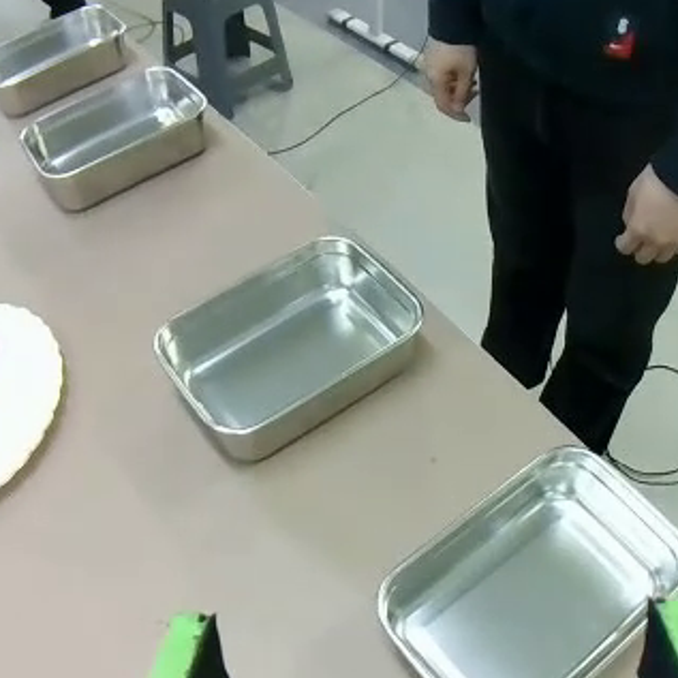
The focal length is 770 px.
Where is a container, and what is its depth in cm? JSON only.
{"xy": [317, 330], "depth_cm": 63.1}
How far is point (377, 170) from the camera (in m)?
2.130
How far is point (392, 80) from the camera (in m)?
2.401
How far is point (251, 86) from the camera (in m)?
2.320
